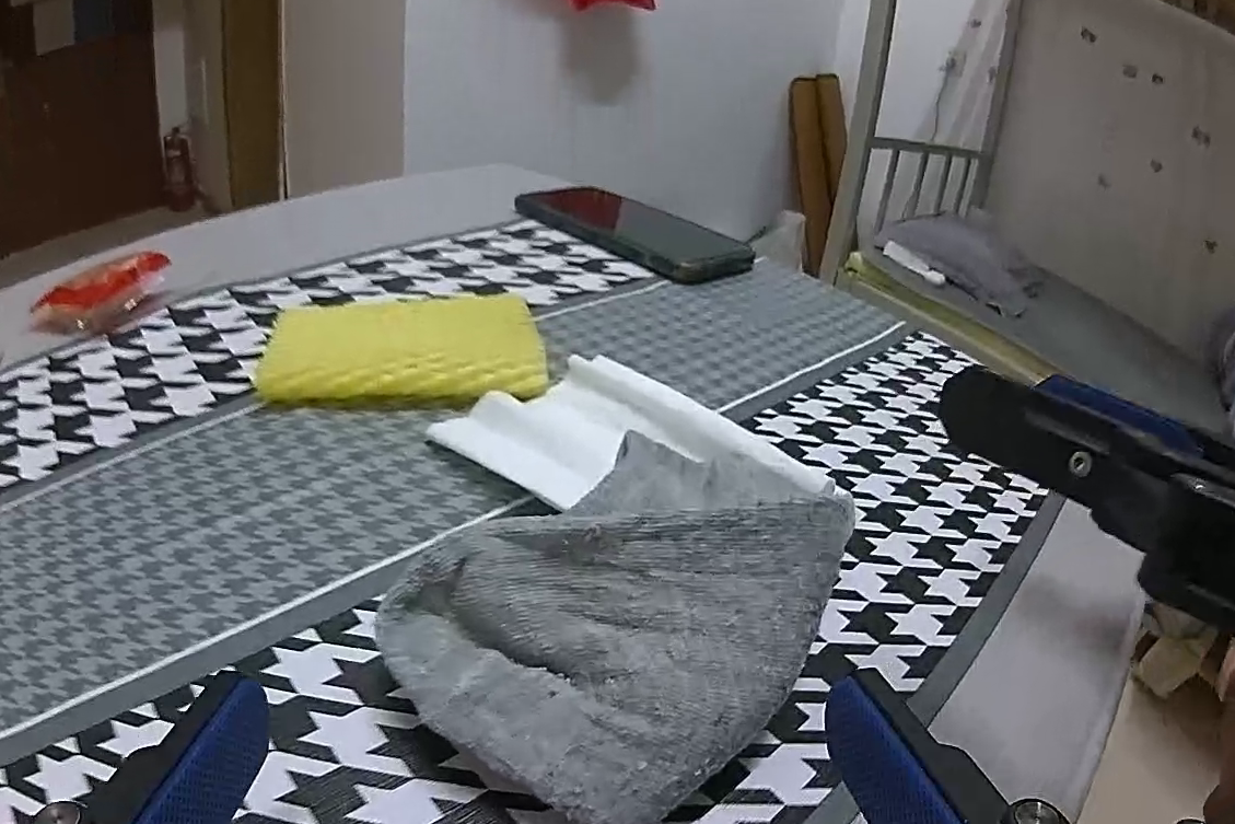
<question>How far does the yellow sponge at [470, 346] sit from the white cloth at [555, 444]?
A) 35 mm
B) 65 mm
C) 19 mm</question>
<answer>B) 65 mm</answer>
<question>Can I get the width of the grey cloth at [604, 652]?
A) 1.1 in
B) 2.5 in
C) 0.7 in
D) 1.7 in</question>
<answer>B) 2.5 in</answer>
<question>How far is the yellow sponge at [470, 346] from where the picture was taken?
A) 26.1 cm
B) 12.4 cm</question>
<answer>A) 26.1 cm</answer>
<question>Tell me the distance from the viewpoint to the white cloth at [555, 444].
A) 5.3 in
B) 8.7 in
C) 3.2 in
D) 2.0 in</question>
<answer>B) 8.7 in</answer>
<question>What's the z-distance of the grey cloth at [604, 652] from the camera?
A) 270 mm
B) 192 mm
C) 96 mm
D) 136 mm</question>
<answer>D) 136 mm</answer>
